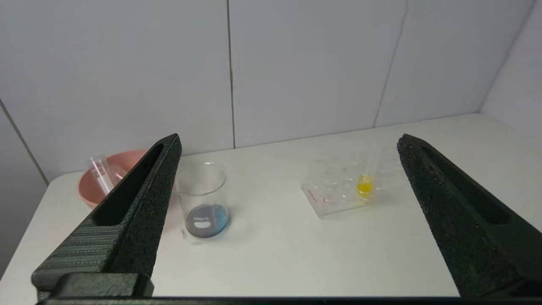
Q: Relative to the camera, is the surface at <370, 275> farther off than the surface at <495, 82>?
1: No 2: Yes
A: 1
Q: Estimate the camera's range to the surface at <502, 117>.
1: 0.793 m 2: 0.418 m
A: 1
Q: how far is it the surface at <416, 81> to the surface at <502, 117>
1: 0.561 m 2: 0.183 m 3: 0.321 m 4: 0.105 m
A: 3
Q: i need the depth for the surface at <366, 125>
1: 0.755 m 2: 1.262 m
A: 1
